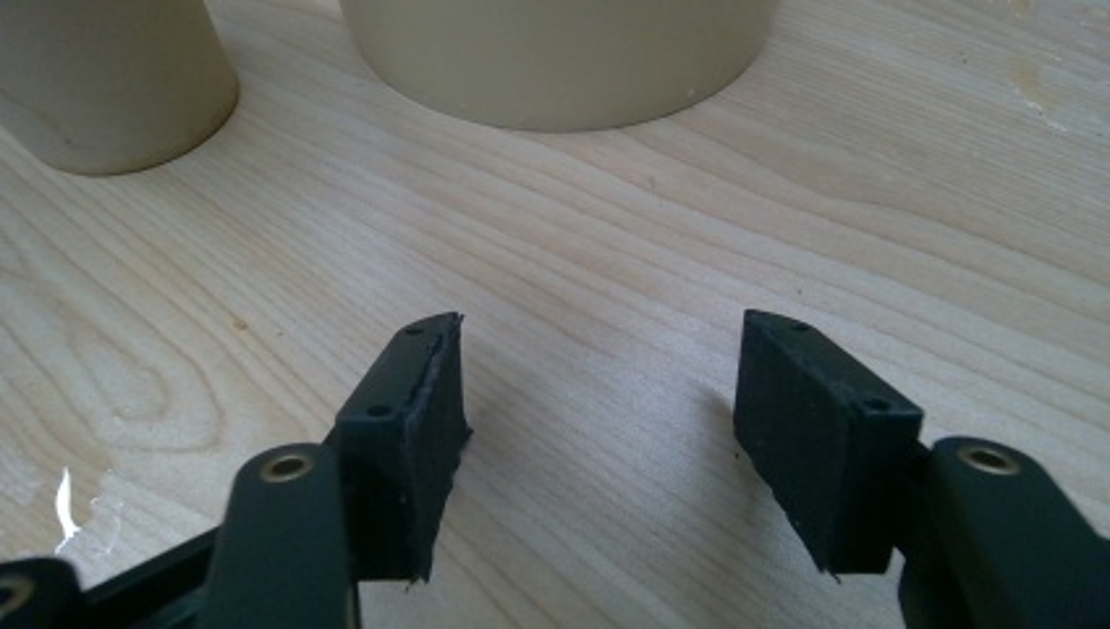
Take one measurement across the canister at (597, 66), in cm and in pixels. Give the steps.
Physical size ≈ 10.5 cm
Edge pixels: (373, 66), (747, 66)
Size in the image = 747 − 373 = 374 px
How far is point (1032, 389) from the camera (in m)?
0.112
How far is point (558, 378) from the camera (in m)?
0.113
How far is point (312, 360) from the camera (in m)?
0.115
